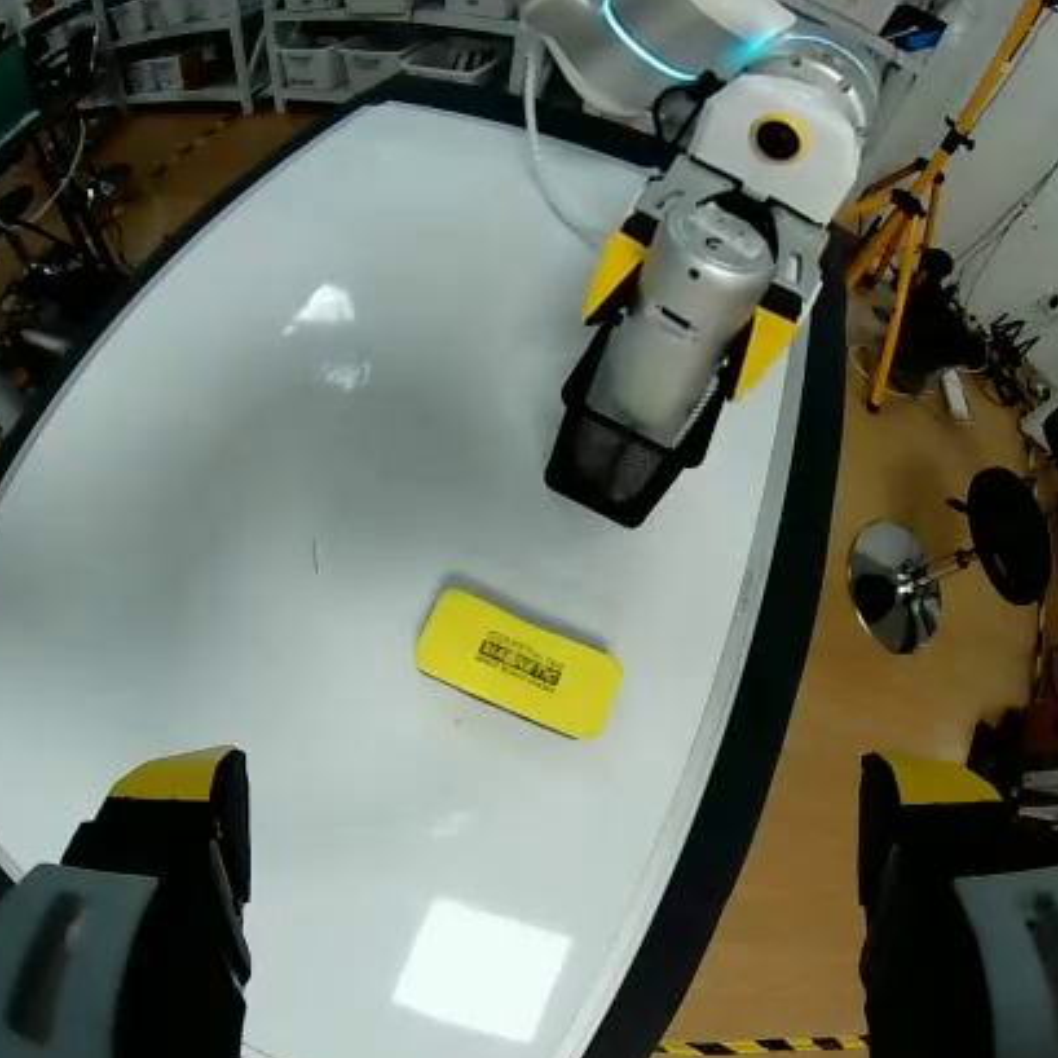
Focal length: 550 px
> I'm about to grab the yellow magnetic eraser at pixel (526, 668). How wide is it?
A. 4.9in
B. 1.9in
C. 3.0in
B. 1.9in
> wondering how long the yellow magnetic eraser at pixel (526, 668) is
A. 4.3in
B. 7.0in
A. 4.3in
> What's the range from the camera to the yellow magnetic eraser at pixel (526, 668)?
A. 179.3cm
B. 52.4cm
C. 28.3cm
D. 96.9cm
C. 28.3cm
